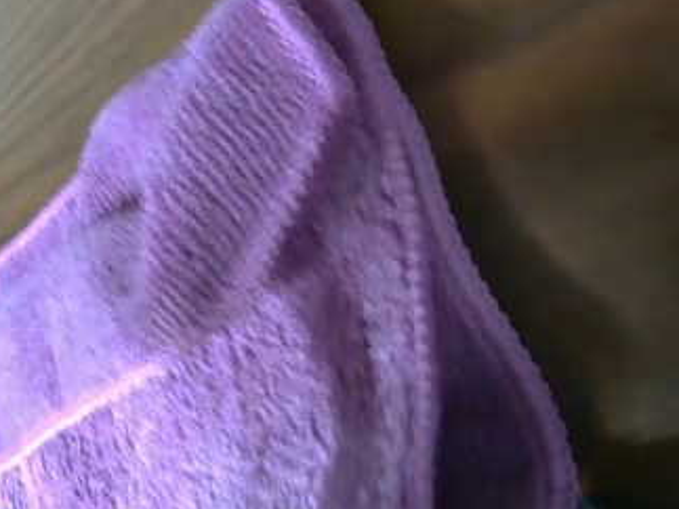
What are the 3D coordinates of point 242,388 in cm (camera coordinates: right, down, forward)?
(-1.8, 2.5, 12.5)

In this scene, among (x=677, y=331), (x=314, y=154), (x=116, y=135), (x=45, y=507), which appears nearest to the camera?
(x=677, y=331)

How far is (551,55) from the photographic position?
3.99 inches

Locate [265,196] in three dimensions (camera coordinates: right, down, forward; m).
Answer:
(-0.013, -0.010, 0.115)

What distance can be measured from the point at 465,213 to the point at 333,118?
0.084 ft

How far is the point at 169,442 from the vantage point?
141 millimetres

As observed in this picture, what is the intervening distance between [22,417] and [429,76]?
0.137 meters

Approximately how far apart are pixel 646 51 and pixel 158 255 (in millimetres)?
84

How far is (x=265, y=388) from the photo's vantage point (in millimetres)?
120

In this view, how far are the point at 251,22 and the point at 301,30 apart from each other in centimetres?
1.2

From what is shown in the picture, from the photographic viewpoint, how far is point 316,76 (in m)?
0.111

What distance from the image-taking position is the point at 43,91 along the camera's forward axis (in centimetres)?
20.6

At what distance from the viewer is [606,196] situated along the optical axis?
9.6 cm

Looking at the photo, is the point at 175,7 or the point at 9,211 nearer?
the point at 175,7

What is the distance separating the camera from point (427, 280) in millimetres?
102

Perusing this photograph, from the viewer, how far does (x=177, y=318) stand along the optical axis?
124 mm

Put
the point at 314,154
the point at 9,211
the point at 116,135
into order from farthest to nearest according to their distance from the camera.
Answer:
the point at 9,211 → the point at 116,135 → the point at 314,154

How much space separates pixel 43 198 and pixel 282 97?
0.125 meters

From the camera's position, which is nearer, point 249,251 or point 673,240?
point 673,240

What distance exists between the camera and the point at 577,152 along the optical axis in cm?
9.9

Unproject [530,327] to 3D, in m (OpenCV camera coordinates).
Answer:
(0.028, 0.011, 0.103)

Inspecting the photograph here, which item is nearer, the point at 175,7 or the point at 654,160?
the point at 654,160

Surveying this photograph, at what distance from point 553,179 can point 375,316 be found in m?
0.032
